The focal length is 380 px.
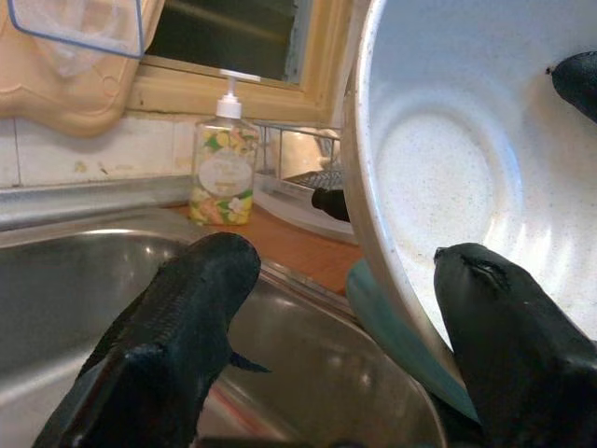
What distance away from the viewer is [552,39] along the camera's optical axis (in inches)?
5.92

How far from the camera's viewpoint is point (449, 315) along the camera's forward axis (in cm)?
9.0

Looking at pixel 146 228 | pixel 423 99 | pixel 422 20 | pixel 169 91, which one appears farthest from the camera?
pixel 169 91

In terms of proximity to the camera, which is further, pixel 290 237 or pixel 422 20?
pixel 290 237

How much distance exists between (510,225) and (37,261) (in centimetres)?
38.1

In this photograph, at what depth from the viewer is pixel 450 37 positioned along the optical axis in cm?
13.7

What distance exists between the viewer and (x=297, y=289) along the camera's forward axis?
1.135 feet

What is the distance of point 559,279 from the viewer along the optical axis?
163mm

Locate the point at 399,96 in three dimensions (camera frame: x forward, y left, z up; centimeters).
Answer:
(13.9, -3.6, 4.8)

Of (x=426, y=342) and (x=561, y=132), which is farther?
(x=561, y=132)

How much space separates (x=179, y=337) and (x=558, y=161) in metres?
0.17

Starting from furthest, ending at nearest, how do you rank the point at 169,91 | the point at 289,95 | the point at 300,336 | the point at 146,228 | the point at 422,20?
1. the point at 289,95
2. the point at 169,91
3. the point at 146,228
4. the point at 300,336
5. the point at 422,20

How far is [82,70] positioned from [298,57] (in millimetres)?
461

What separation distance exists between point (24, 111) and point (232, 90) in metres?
0.21

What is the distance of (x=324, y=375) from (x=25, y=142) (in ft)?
1.25

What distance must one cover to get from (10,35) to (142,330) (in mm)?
414

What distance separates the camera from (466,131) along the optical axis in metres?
0.16

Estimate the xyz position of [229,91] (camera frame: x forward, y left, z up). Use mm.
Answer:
(440, 85, 159)

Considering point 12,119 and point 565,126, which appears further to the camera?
point 12,119

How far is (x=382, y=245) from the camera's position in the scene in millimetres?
94

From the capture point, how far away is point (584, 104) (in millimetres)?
151

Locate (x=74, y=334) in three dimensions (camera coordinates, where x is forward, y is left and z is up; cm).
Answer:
(38.0, 23.2, -11.0)

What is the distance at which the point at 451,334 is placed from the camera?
9.0 centimetres
